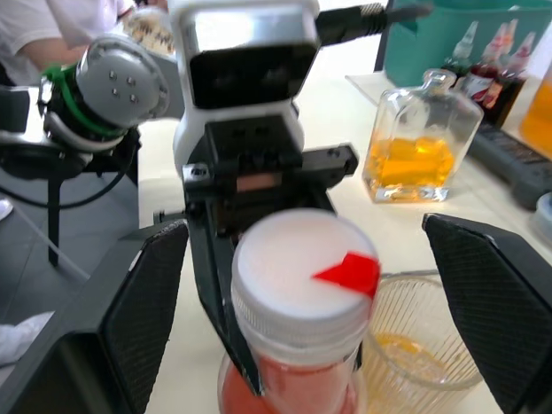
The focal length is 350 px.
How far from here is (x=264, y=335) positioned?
8.2 cm

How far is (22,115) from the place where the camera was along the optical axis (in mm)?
257

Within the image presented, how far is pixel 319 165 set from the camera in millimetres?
148

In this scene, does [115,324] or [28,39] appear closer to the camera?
[115,324]

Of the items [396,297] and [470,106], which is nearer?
[396,297]

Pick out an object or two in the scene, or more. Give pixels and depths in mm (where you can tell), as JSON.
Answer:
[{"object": "cap", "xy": [301, 277], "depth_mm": 84}, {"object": "person", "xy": [42, 30], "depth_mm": 839}, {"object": "glass", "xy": [416, 344]}]

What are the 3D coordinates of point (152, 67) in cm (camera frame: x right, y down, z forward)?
(-7.4, -8.3, 20.6)

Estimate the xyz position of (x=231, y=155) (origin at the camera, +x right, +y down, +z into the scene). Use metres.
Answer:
(-0.017, -0.020, 0.137)

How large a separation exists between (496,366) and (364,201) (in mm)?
348

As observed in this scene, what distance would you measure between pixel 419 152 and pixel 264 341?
345 millimetres

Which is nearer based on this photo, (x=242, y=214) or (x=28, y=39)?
(x=242, y=214)

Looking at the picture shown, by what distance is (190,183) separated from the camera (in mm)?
132

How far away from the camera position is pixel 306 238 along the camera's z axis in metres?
0.09

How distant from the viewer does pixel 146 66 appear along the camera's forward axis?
0.671ft

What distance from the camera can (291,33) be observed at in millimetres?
104

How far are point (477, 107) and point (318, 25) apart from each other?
11.73 inches

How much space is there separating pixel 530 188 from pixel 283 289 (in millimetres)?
426

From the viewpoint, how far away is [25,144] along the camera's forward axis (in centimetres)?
25.4
